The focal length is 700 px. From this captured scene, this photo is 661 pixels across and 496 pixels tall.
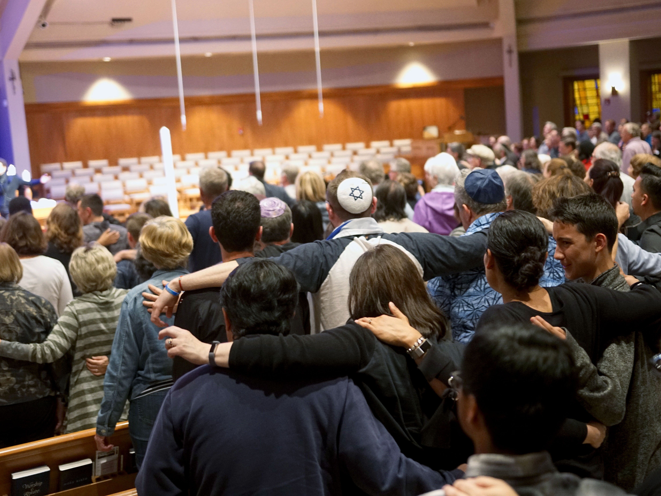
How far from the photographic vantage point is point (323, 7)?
16.7m

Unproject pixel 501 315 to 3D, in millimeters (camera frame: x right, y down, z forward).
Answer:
(450, 176, 1821)

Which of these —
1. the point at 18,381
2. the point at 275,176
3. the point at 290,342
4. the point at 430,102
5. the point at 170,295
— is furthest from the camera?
the point at 430,102

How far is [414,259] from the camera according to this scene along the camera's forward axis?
2557 mm

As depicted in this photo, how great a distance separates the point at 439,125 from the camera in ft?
64.5

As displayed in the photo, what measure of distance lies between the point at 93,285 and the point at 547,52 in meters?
17.6

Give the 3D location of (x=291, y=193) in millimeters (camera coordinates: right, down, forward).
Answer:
(-472, -658, 8394)

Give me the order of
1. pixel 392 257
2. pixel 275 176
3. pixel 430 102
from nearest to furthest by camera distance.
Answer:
pixel 392 257 < pixel 275 176 < pixel 430 102

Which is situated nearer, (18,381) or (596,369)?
(596,369)

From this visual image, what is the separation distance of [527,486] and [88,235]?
4.79 m

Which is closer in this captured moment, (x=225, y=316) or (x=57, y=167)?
(x=225, y=316)

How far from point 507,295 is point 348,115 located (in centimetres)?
1803

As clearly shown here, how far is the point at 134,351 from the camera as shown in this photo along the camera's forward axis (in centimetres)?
286

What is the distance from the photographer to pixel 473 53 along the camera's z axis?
1857 centimetres

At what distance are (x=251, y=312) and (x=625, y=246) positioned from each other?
173 centimetres

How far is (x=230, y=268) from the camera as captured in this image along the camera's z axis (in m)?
2.56

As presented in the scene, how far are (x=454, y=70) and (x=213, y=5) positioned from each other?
670cm

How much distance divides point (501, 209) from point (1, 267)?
2337 millimetres

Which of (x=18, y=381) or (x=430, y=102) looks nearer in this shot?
(x=18, y=381)

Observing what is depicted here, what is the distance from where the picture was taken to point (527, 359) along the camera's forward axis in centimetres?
119

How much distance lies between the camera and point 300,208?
17.7ft

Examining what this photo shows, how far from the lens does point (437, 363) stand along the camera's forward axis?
1.84 m

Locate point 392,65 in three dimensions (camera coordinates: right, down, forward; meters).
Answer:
(1.69, -4.96, 18.95)
